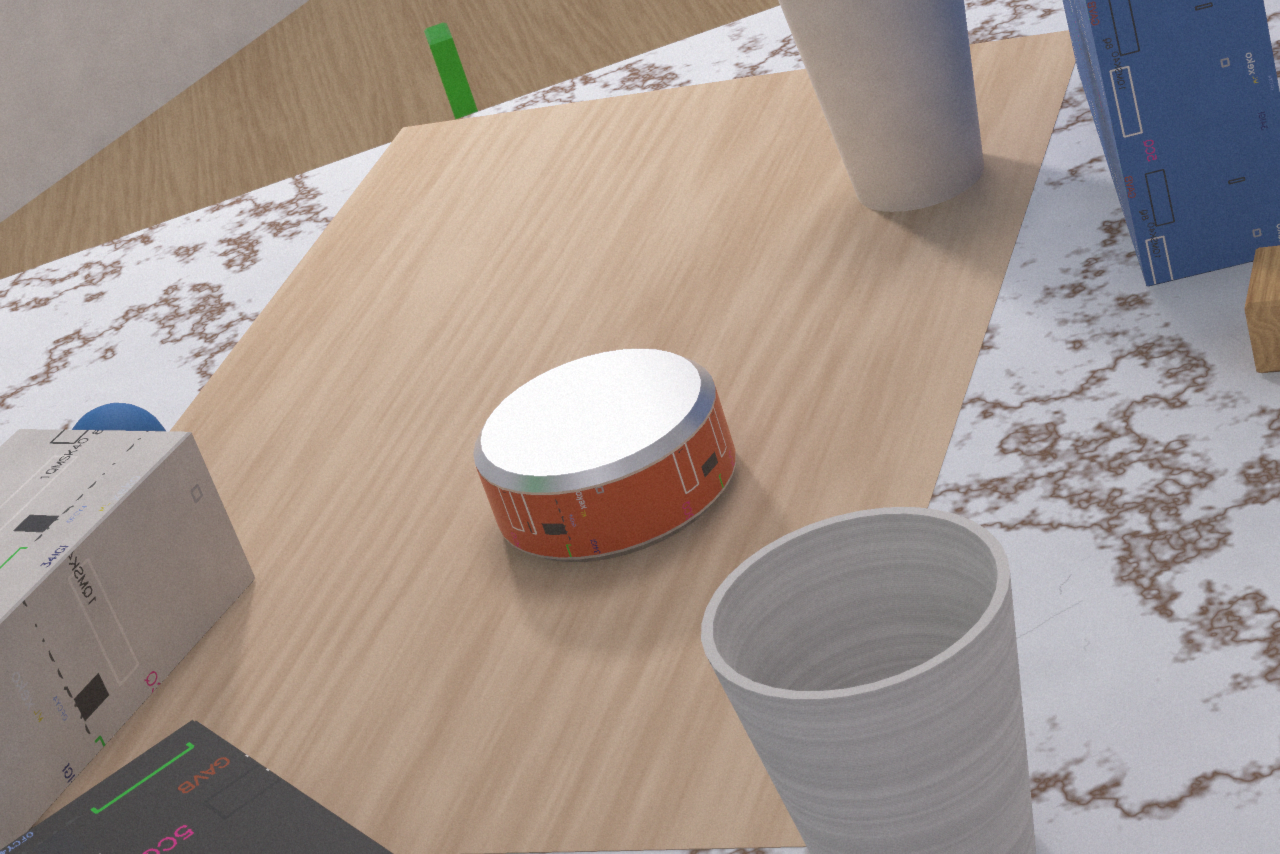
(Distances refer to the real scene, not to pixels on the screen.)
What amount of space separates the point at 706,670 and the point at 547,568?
95 mm

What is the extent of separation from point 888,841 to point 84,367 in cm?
56.9

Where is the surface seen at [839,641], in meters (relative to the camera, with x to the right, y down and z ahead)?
(0.052, 0.056, 0.669)

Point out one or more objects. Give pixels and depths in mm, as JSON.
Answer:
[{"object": "can", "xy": [605, 455], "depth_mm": 828}]

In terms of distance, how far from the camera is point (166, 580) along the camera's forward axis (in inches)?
33.67

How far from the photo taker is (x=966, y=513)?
80.4cm

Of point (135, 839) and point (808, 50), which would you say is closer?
point (135, 839)

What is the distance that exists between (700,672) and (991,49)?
0.429 meters

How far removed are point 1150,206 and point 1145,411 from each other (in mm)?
88

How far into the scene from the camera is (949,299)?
92.5 cm

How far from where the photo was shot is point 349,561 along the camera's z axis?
0.888 metres

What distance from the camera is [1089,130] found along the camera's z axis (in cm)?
101.0

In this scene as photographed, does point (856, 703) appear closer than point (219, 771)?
Yes

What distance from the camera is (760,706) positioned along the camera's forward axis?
0.608 m

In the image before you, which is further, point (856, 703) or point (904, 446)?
point (904, 446)

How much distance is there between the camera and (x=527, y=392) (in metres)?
0.880

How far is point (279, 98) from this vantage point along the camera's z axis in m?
3.806

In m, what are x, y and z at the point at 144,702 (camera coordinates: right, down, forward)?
(-0.165, 0.092, 0.847)
